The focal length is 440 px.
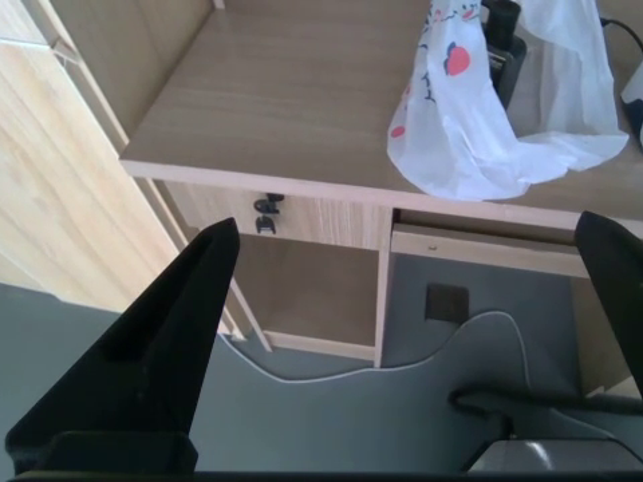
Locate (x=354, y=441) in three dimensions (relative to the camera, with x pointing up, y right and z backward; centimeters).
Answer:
(-45.5, 7.4, -99.8)

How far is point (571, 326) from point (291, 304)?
72.6 centimetres

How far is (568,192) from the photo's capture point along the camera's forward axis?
0.47 metres

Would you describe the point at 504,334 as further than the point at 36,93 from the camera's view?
Yes

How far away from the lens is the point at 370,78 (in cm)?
60.0

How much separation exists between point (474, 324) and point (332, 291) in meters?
0.39

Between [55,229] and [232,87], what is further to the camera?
[55,229]

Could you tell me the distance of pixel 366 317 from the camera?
40.97 inches

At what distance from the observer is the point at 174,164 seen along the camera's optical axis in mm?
525

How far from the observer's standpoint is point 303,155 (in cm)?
52.0

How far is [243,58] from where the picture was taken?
0.64 m

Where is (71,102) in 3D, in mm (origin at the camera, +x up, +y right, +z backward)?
(158, -284, -538)

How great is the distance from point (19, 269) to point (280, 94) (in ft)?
2.75

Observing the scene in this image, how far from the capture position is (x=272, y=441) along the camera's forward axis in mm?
1017

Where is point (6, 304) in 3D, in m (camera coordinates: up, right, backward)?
(-0.177, -0.865, -1.303)

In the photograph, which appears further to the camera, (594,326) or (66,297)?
(66,297)

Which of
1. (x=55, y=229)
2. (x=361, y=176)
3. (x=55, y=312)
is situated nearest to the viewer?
(x=361, y=176)

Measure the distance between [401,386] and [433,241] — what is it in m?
0.60

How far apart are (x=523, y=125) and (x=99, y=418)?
22.13 inches

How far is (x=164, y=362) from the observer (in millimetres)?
90

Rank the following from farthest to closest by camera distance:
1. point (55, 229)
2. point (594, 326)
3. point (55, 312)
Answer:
point (55, 312), point (594, 326), point (55, 229)

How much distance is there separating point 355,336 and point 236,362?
12.67 inches

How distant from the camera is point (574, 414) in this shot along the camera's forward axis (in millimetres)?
981
